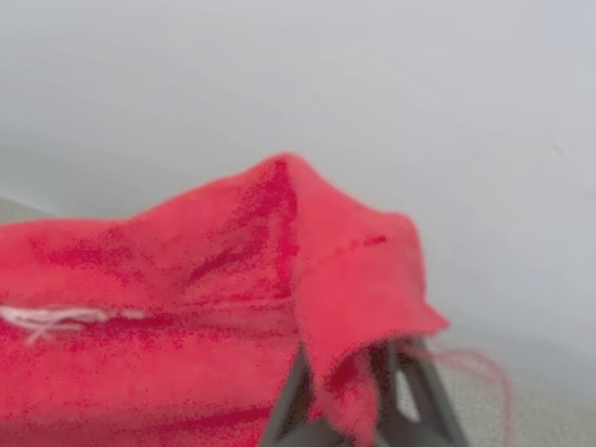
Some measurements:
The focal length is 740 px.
### From where this photo was taken, how far away is the point at (575,325)?
A. 26.3 inches
B. 17.7 inches
C. 39.1 inches
D. 11.9 inches
A.

### At what distance from the camera does the point at (14,178) appear?
A. 31.3 inches
B. 19.1 inches
A.

### Find the distance between the point at (489,131) and the camera.
A. 11.8 inches
B. 23.0 inches
B.

### The point at (313,21) vs the point at (14,100), which is nearer the lens?
A. the point at (313,21)
B. the point at (14,100)
A.

